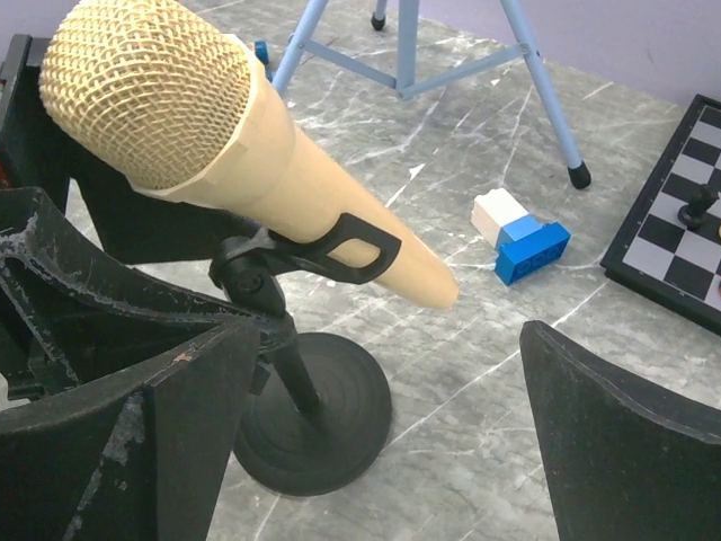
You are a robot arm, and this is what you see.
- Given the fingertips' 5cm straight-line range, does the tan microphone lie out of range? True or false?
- True.
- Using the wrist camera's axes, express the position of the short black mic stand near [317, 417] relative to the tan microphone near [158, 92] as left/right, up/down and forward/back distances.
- Right by 0.5cm, down by 15.0cm, forward by 20.9cm.
